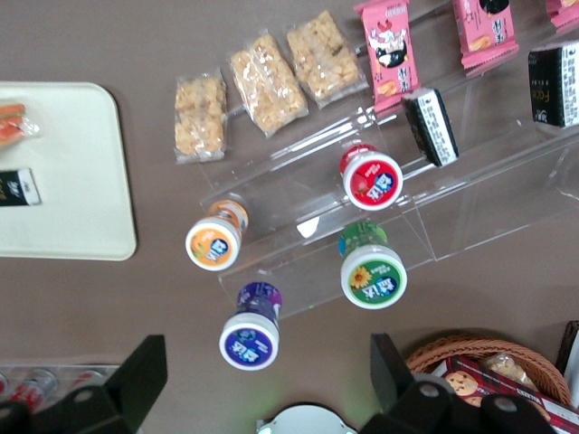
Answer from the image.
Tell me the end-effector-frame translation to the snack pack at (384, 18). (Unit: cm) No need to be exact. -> right: 11 cm, up: 24 cm, forward: 25 cm
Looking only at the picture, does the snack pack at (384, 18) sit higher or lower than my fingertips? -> higher
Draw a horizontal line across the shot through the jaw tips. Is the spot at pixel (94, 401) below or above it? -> below
